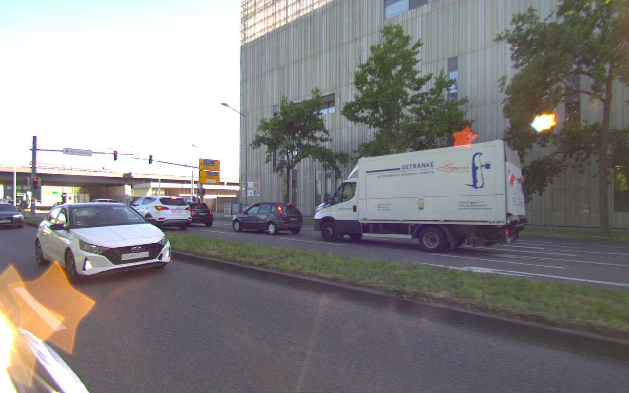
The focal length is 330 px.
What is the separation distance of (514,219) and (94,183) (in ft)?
239

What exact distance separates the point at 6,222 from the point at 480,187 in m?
23.7

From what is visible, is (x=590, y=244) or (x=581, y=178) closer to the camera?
(x=590, y=244)

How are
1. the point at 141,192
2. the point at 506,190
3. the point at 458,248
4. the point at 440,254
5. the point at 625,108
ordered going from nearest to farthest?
1. the point at 506,190
2. the point at 440,254
3. the point at 458,248
4. the point at 625,108
5. the point at 141,192

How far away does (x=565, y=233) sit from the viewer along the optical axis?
17.2m

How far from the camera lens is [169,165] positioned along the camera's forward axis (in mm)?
32443

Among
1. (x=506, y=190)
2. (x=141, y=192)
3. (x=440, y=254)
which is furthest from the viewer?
(x=141, y=192)

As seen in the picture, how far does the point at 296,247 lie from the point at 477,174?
5.57 meters

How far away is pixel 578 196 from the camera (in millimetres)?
20306

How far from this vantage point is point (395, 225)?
420 inches

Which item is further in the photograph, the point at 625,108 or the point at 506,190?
the point at 625,108

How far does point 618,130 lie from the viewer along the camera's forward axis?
51.8 feet

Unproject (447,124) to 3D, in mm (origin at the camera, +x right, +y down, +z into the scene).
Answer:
(7500, -3727, 17744)

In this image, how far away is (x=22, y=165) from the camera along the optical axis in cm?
5490

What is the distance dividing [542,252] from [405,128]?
10514 mm

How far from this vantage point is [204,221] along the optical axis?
19394 mm

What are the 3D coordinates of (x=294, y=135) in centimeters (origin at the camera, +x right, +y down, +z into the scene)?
(-133, -492, 2749)

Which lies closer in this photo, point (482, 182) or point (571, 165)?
point (482, 182)

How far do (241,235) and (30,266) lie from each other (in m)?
7.69

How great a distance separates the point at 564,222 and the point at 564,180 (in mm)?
2574

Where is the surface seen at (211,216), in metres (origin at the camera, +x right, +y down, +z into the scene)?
(-5.90, 1.23, 19.70)

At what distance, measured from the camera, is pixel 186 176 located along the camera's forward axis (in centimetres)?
7372

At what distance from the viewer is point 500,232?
8682mm
